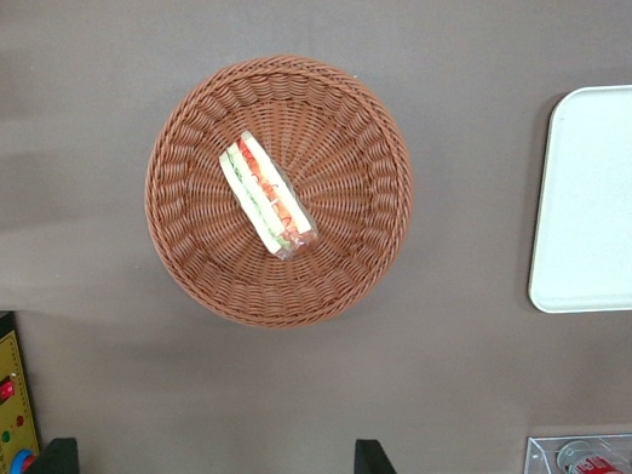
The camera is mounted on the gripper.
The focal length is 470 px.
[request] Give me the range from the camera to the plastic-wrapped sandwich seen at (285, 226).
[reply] The camera's distance to the plastic-wrapped sandwich seen at (285, 226) comes out to 45.4 cm.
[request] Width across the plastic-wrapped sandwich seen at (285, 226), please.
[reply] In reality, the plastic-wrapped sandwich seen at (285, 226) is 5.3 cm wide.
